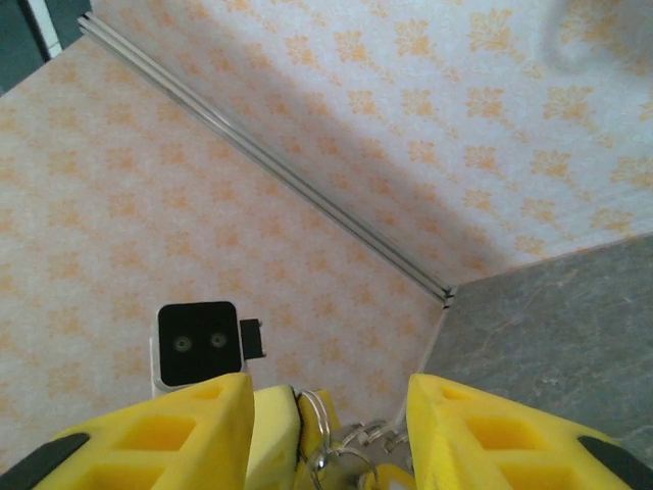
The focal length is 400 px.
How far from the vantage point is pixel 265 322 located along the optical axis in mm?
783

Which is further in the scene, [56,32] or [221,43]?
[56,32]

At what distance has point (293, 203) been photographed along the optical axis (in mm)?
868

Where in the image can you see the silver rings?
(327,424)

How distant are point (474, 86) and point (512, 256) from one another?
351mm

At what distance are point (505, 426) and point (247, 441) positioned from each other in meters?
0.054

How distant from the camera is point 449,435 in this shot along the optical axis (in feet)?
0.211

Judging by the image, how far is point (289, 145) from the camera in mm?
810

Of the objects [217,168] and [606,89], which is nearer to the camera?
[606,89]

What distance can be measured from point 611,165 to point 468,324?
369 mm

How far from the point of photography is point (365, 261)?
35.41 inches

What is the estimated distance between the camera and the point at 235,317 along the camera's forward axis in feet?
0.717

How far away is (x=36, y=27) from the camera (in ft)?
7.037

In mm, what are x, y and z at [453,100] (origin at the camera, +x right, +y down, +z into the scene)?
(166, -191, 537)

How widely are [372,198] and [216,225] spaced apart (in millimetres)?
317

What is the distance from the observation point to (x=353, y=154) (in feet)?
2.404

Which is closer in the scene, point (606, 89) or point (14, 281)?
point (606, 89)

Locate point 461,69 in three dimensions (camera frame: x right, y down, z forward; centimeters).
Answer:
(16.4, -21.4, 49.5)
